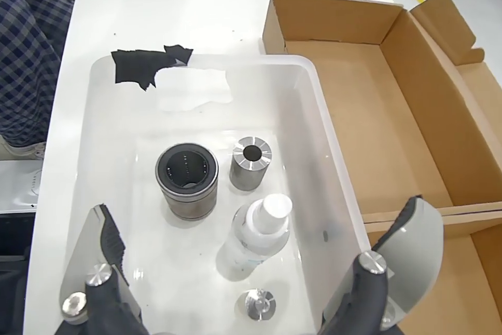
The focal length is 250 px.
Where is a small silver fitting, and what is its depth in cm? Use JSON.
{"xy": [260, 303], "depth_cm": 19.3}
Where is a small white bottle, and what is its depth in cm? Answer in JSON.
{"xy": [256, 239], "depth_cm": 14.7}
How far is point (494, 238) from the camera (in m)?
0.257
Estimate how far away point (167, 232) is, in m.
0.250
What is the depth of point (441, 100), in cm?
30.8
